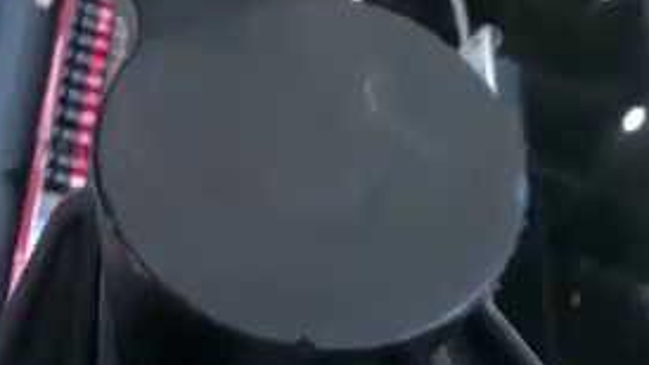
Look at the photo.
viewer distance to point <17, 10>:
900 millimeters
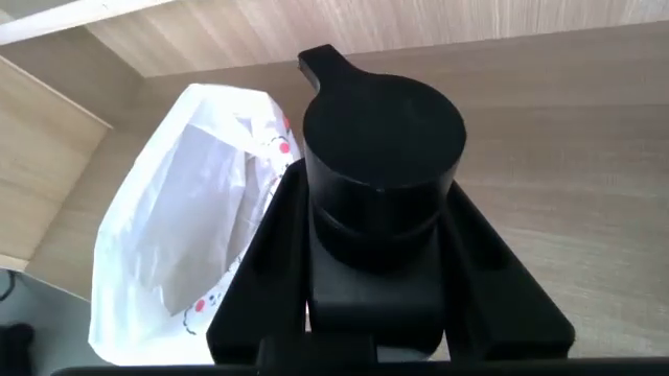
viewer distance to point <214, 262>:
453 millimeters
